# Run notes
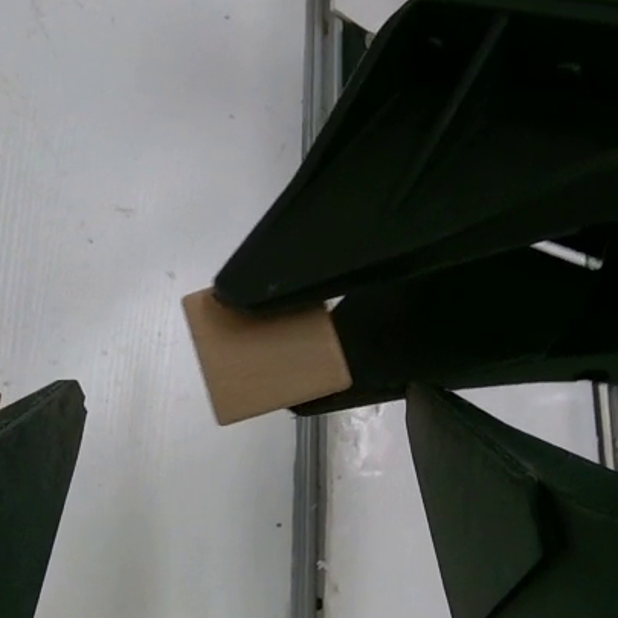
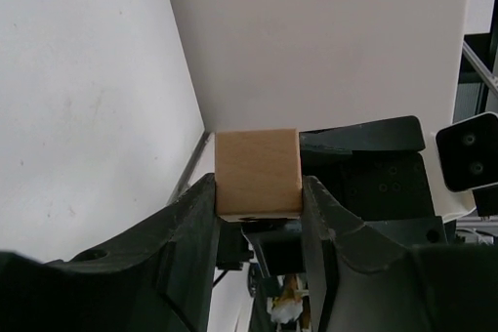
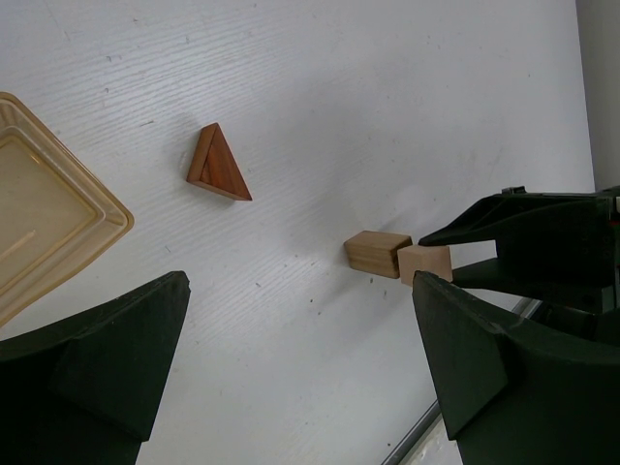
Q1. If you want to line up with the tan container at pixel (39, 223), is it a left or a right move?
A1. left

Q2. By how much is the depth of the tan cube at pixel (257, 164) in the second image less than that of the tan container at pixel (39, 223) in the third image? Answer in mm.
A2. 95 millimetres

